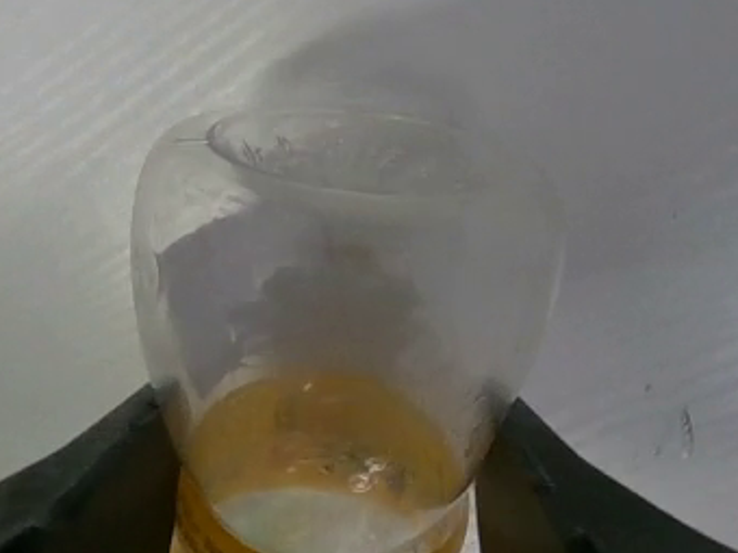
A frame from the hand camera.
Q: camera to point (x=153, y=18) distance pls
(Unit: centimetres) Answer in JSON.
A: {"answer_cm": 16.2}
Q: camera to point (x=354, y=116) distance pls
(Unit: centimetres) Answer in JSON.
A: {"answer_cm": 16.2}
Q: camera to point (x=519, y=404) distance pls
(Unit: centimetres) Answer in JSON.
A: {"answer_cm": 13.0}
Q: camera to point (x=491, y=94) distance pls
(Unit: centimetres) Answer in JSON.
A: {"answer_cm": 15.8}
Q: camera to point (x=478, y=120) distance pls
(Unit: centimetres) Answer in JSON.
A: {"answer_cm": 15.9}
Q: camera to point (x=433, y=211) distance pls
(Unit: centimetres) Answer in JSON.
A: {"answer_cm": 16.3}
